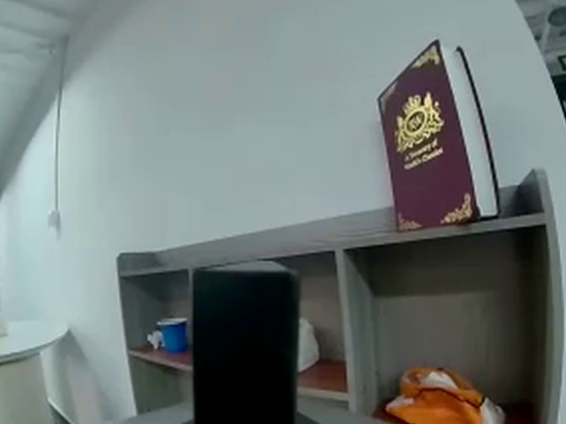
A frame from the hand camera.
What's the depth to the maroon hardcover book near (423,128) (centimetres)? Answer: approx. 34.2 cm
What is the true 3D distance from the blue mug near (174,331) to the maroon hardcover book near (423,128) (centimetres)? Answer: approx. 65.1 cm
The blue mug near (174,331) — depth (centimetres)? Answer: approx. 69.9 cm
